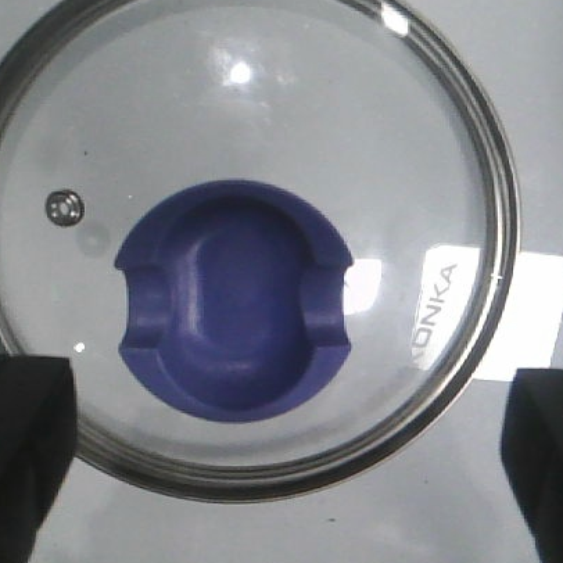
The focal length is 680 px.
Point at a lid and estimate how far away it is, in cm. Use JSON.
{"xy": [235, 190], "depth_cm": 15.8}
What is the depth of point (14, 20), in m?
0.20
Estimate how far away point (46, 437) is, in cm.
9.1
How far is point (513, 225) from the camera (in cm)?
22.0
